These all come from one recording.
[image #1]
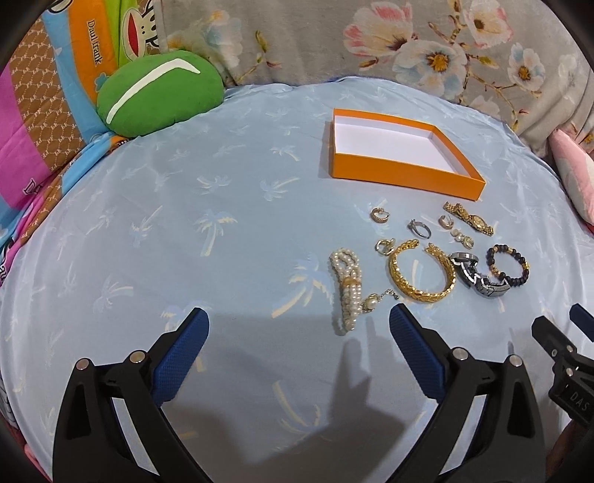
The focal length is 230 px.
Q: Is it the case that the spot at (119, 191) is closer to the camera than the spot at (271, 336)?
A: No
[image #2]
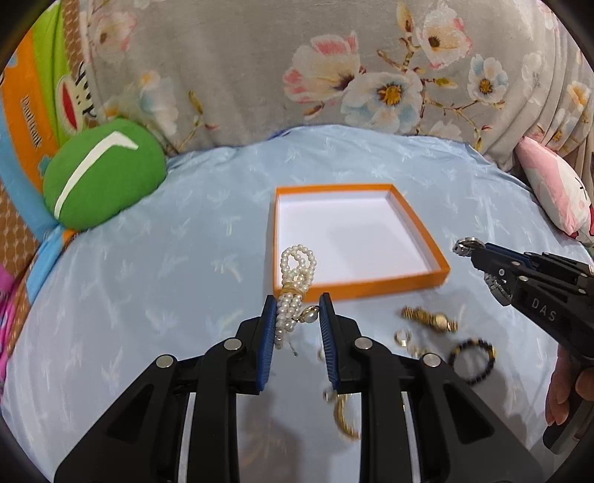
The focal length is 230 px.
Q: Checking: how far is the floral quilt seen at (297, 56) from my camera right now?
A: Around 38.0 centimetres.
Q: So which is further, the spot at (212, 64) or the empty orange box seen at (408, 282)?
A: The spot at (212, 64) is farther.
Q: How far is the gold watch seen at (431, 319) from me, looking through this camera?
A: Estimated at 20.8 centimetres.
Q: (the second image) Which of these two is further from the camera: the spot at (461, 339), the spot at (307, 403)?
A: The spot at (461, 339) is the farther one.
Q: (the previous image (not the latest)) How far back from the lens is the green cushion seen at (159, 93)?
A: Approximately 39.3 centimetres.
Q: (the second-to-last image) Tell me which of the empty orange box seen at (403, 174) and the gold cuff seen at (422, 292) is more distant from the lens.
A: The empty orange box is the more distant one.
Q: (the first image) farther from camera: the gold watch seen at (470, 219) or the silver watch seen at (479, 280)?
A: The gold watch, I'd say.
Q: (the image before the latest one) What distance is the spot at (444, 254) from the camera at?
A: Estimated at 16.9 centimetres.
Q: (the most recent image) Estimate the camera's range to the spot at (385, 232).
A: I'd estimate 32.6 centimetres.
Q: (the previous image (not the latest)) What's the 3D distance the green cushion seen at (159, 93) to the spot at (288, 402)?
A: It comes to 62.6 centimetres.
